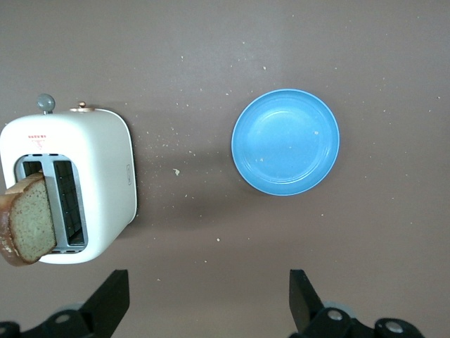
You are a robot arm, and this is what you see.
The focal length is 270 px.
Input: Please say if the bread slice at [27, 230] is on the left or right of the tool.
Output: Left.
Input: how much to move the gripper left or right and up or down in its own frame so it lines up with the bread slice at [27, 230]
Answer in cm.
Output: 24 cm left / 3 cm down.
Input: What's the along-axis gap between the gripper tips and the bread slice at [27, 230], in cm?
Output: About 18 cm.
